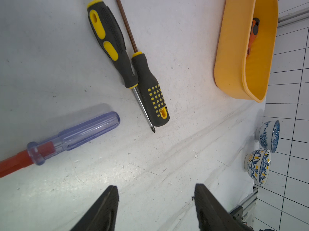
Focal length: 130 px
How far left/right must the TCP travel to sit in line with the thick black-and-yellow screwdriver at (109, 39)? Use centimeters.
left: 4.1 cm
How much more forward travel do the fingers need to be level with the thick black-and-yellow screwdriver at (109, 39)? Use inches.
3.3 in
